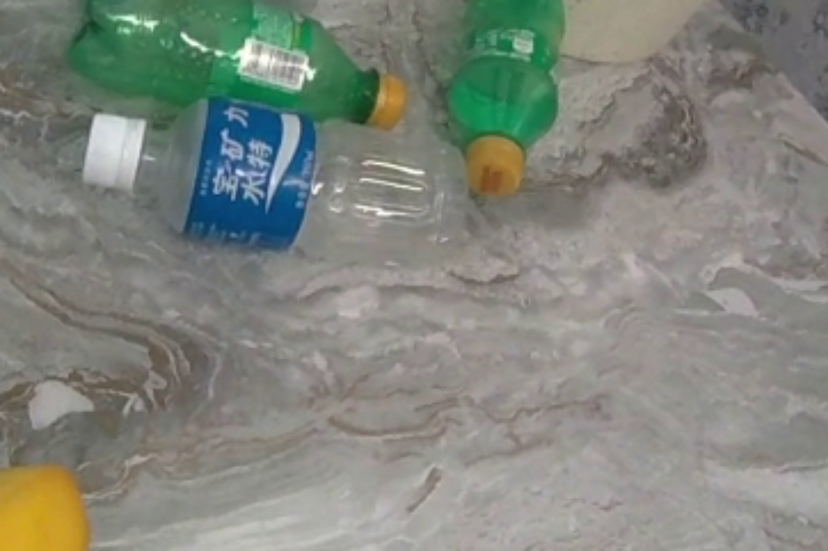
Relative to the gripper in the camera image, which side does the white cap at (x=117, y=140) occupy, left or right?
left

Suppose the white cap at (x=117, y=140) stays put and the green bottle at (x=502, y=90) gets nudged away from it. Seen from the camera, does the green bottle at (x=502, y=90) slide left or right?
right

